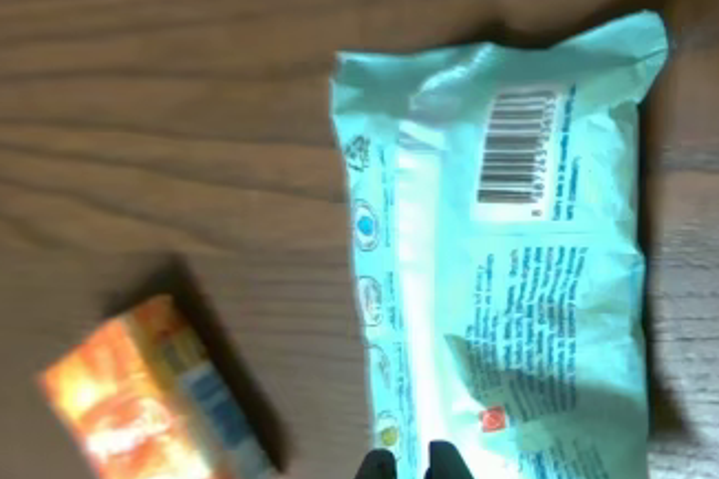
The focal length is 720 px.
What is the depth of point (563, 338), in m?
0.16
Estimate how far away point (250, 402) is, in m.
0.24
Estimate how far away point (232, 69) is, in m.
0.21
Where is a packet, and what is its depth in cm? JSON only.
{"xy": [484, 129], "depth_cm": 15.9}
